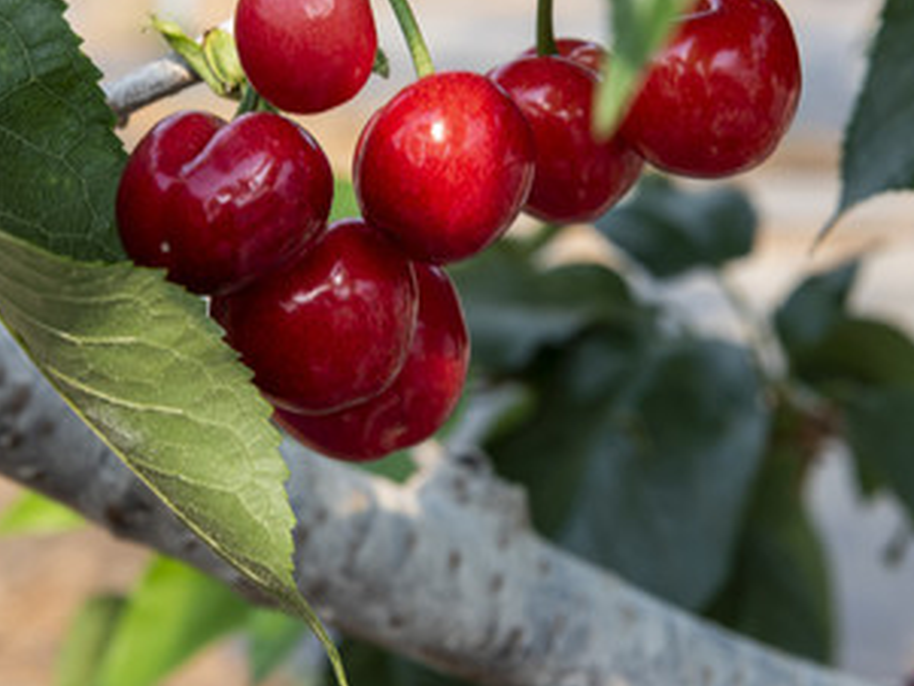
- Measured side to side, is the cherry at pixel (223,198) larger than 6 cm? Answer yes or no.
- No.
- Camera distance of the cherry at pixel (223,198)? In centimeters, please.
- 31.8 cm.
